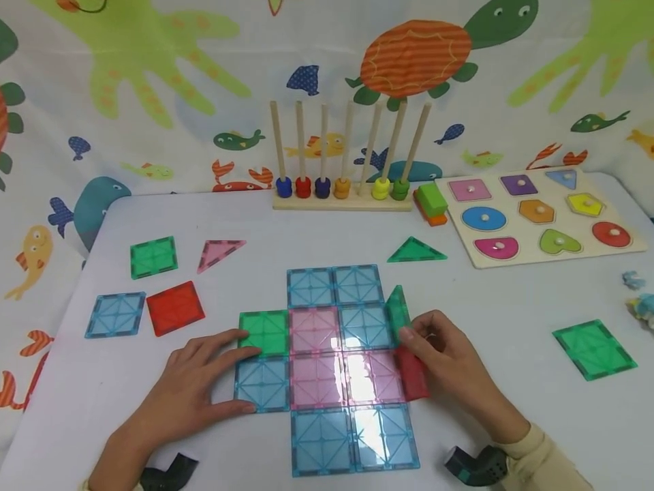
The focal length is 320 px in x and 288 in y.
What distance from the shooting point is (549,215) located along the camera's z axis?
0.591 metres

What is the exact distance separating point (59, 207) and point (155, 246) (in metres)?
0.159

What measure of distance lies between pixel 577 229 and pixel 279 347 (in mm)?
552

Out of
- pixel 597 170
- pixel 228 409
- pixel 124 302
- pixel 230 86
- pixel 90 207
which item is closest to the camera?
pixel 228 409

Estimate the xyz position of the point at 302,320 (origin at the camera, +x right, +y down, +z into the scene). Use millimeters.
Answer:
(-38, 126, 481)

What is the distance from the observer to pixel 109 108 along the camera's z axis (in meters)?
0.455

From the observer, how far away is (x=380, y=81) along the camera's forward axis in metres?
0.453

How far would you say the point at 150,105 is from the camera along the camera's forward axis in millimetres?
452

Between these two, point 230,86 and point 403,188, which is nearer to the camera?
point 230,86

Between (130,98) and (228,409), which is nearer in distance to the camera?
(228,409)

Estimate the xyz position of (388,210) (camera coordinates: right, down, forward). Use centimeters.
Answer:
(11.7, -7.3, 60.9)

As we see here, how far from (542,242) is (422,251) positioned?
0.203 meters

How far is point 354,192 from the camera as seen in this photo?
24.17 inches

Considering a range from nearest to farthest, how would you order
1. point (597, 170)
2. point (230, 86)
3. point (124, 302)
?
point (230, 86) → point (124, 302) → point (597, 170)

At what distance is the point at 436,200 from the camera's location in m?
0.571

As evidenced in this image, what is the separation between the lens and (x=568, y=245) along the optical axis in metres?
0.555

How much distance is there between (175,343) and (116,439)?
14.3 cm

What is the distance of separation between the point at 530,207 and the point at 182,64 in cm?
61.9

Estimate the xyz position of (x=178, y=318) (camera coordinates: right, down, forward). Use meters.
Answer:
(-0.227, 0.124, 0.477)

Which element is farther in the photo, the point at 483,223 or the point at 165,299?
the point at 483,223

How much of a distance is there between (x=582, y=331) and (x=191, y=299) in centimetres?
58.7

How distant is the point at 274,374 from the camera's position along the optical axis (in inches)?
17.28

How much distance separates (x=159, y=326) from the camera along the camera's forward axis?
0.471 metres
